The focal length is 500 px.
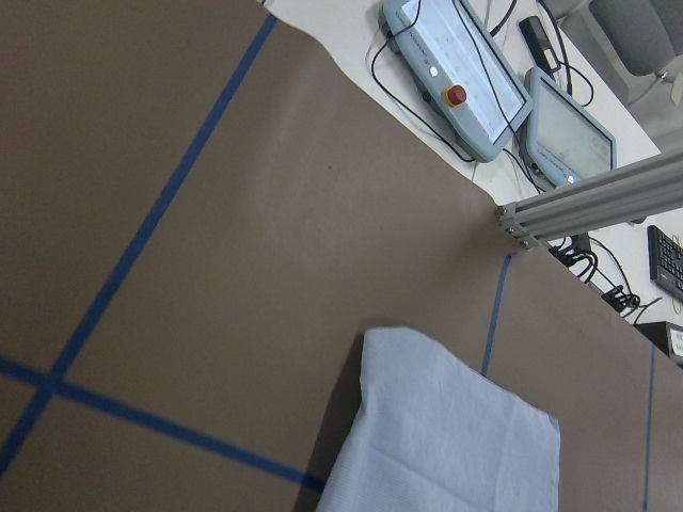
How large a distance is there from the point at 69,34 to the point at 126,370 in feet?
0.796

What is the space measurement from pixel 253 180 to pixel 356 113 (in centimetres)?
15.2

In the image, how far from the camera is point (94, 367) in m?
0.324

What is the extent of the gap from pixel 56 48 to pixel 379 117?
304 millimetres

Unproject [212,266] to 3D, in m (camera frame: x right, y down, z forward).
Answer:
(-0.101, 0.006, 0.387)

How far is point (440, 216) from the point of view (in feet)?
1.835

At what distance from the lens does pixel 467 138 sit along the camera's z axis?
0.758 m

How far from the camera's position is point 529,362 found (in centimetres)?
59.0

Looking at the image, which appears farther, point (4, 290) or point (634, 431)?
point (634, 431)

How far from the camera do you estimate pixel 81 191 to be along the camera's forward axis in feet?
1.117

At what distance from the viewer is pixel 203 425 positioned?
0.361m

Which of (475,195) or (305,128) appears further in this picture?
(475,195)

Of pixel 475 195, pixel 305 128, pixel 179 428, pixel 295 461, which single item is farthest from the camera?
pixel 475 195

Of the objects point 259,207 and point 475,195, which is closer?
point 259,207

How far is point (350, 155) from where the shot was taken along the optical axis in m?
0.494

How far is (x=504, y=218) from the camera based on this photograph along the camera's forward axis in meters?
0.600

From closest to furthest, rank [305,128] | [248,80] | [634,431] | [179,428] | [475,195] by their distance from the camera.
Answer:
[179,428] < [248,80] < [305,128] < [475,195] < [634,431]

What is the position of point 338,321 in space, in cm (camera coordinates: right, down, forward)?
(-0.3, 5.7, 45.2)

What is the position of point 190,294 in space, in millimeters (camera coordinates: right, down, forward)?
(-113, 27, 372)

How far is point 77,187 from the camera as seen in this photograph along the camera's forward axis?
339 mm

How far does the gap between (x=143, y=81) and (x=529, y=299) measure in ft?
1.588

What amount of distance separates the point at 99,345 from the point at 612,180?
513 mm

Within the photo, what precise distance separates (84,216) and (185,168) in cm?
8.4
